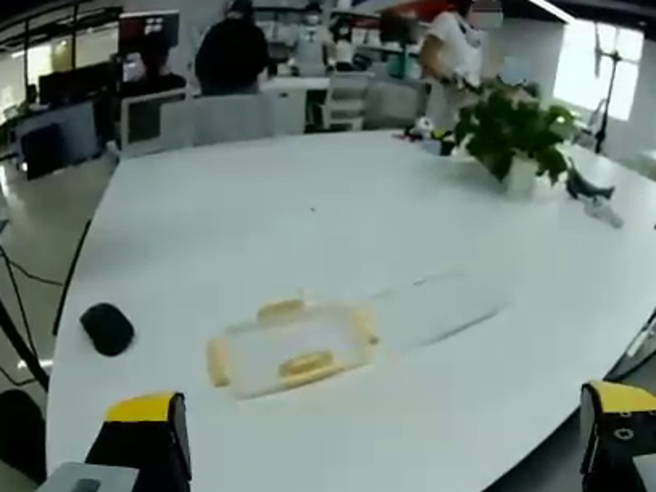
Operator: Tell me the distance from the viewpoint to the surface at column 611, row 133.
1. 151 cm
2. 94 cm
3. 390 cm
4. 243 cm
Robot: 3.
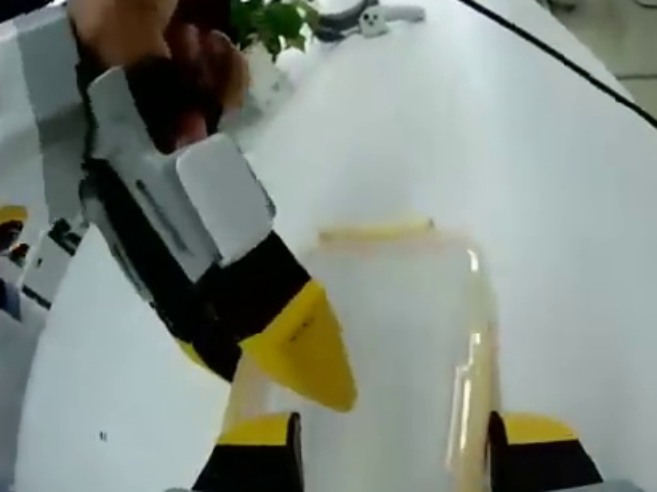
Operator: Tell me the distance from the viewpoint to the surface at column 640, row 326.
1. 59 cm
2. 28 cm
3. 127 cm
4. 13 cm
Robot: 4.
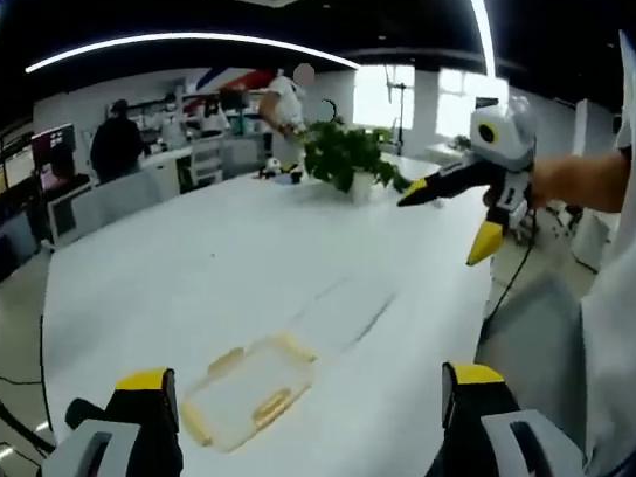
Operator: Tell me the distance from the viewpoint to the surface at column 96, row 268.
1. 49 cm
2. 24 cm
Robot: 1.
